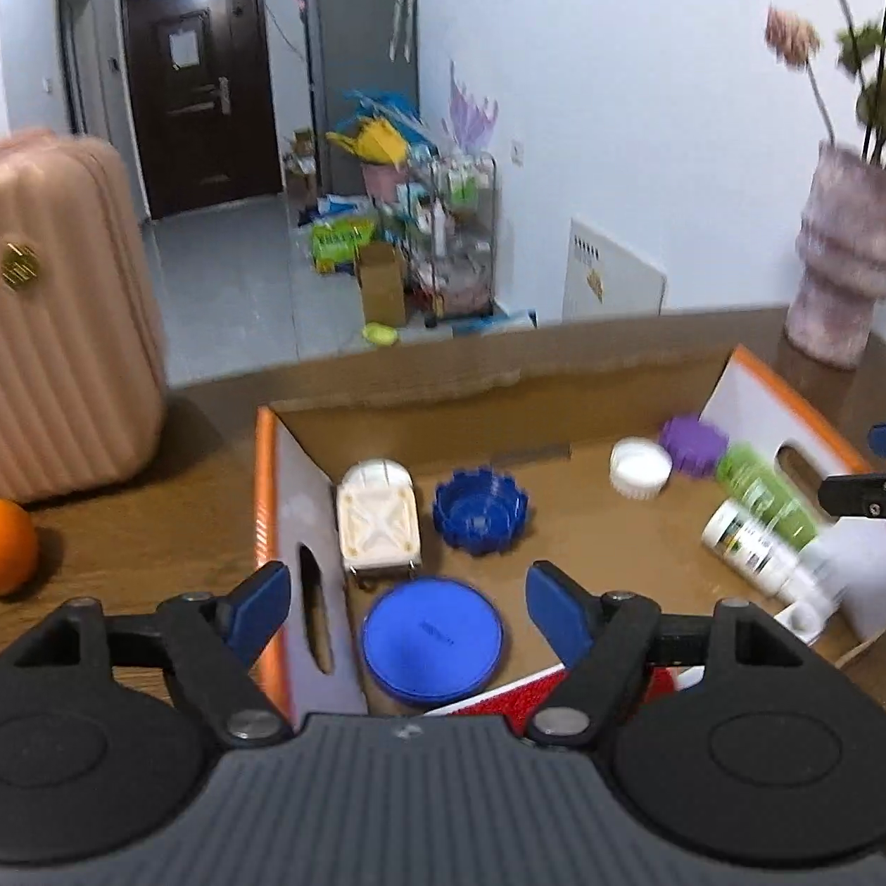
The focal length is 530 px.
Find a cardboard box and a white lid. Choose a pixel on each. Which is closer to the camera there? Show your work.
Cardboard box: at (378, 262), depth ≈ 199.4 cm
White lid: at (641, 464), depth ≈ 31.8 cm
Depths: 31.8 < 199.4
Closer to the camera: white lid
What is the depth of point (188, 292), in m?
2.587
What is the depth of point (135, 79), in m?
3.093
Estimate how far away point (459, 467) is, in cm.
34.0
